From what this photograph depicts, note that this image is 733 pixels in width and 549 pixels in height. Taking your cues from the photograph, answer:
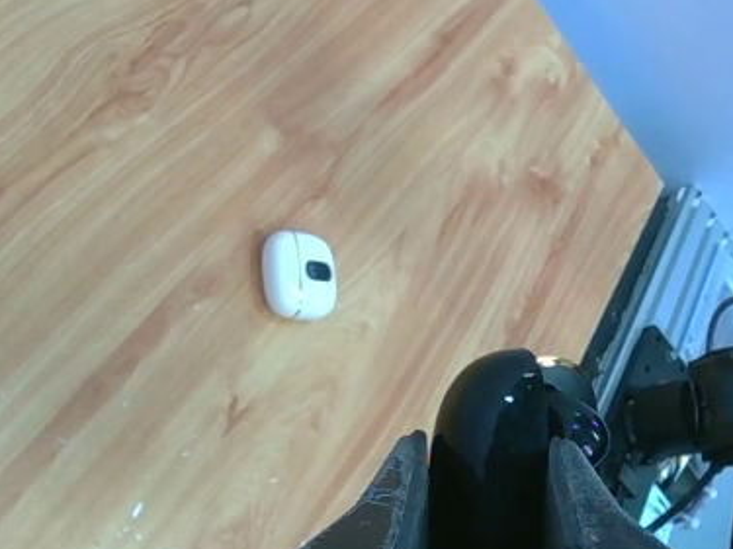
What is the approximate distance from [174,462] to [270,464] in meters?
0.057

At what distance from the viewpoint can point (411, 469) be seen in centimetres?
12.7

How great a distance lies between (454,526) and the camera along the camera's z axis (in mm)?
132

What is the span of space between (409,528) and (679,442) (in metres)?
0.601

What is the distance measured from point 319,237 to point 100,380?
170mm

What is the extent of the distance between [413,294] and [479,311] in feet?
0.212

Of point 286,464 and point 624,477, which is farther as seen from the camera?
point 624,477

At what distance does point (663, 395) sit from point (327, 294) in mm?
307

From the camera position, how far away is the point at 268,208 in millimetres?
543

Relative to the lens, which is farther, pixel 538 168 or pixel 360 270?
pixel 538 168

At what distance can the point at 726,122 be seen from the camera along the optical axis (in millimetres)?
822

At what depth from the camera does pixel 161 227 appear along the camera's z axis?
49.6 centimetres

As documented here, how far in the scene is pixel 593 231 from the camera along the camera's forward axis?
74.9cm

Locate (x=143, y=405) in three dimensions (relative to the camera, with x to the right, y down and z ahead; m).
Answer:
(-0.114, 0.069, 0.458)

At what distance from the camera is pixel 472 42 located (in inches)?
28.16

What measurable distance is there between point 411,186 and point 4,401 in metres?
0.312

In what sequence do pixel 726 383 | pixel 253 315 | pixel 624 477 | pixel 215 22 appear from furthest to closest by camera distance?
pixel 624 477 > pixel 726 383 > pixel 215 22 > pixel 253 315

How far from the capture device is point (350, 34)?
0.631 meters

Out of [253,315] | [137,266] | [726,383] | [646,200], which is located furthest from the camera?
[646,200]

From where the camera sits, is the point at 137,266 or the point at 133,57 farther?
the point at 133,57

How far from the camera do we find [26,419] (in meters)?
0.423

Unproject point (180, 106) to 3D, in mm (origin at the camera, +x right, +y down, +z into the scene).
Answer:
(-106, -97, 527)

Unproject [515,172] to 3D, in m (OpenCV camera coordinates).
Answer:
(0.124, -0.084, 0.702)
